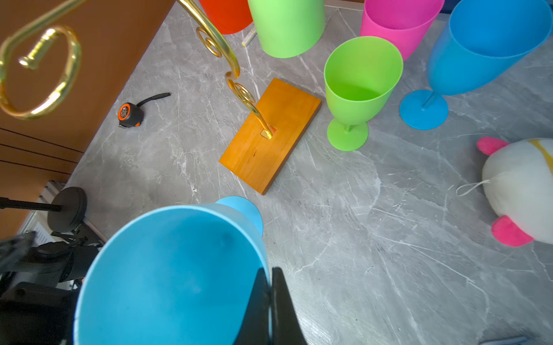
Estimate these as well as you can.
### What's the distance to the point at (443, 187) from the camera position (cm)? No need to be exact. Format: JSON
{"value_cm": 31}

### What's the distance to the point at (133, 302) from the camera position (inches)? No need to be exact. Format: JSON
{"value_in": 4}

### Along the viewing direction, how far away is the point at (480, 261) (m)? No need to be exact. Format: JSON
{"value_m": 0.28}

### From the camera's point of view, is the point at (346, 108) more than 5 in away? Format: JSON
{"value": true}

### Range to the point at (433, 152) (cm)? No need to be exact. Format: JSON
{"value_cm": 33}

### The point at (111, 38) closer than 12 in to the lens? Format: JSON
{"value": false}

